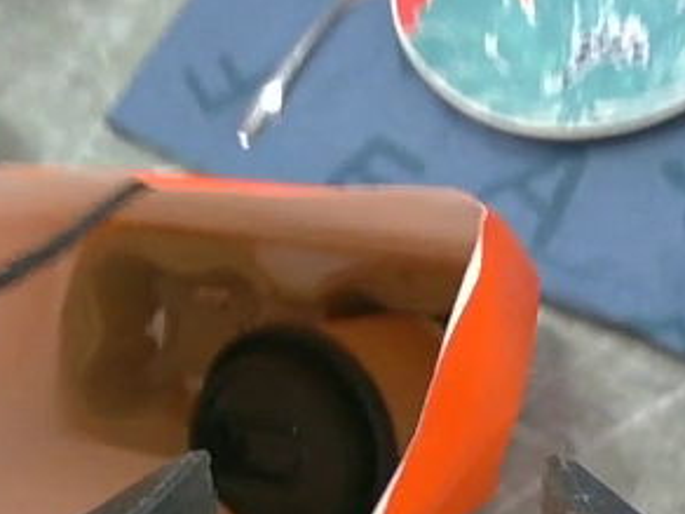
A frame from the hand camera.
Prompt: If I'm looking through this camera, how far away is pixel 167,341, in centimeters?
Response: 45.8 cm

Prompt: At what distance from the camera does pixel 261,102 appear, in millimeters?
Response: 570 mm

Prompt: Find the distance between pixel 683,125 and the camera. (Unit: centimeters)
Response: 48.6 cm

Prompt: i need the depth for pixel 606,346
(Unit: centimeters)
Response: 44.9 cm

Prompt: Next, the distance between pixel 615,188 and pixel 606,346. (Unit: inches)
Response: 3.4 in

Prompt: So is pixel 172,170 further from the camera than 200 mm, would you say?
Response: Yes

